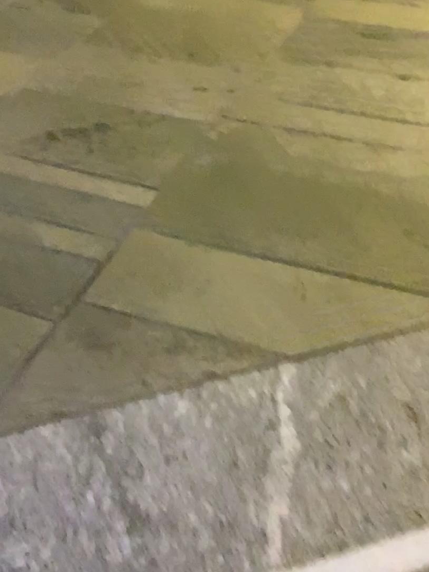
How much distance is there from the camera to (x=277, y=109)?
178 cm

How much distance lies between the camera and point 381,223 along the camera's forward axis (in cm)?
146

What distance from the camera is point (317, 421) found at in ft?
3.69

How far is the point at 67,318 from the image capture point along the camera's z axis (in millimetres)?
1283

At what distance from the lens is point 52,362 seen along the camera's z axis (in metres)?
1.21

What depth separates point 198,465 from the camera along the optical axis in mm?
1070

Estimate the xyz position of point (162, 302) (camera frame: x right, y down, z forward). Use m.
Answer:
(-0.08, 0.03, 1.31)

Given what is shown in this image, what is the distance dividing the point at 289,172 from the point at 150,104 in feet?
1.27

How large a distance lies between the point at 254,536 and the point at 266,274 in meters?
0.48

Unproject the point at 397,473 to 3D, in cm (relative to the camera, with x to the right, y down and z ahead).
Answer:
(23, 23, 106)

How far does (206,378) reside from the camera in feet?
3.89

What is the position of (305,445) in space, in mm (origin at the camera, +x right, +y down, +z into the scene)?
(117, 205, 1095)

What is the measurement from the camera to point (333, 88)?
185cm

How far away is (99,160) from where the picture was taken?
5.31 ft
